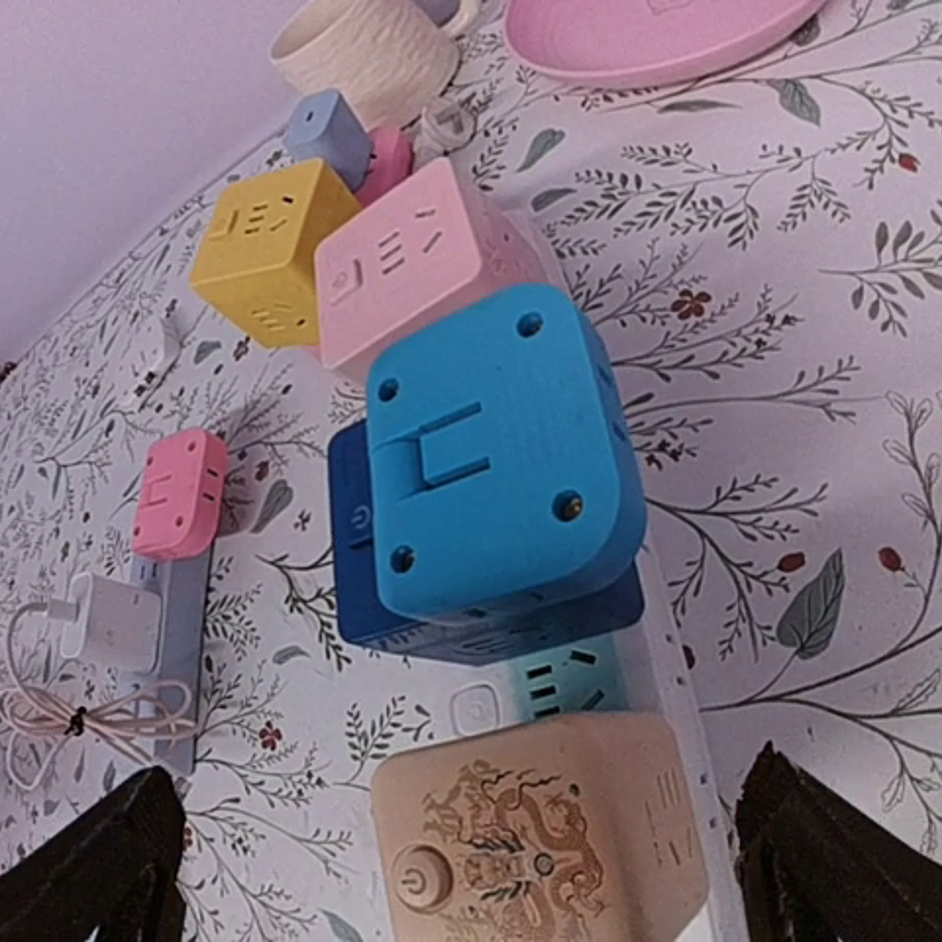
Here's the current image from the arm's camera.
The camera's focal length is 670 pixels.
Input: Which image half, right or left, should the arm drop a lid in so it shares a side with the yellow cube seen at <256, 256>?
Output: left
Input: If pixel rows were numbered from the bottom of the photo upward, which of the yellow cube seen at <256, 256> or the pink adapter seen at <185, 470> would sit on a higher-numbered row?
Output: the yellow cube
Input: If a banner gradually covered the image from the bottom up, which of the yellow cube seen at <256, 256> or the pink adapter would be hidden first?
Output: the pink adapter
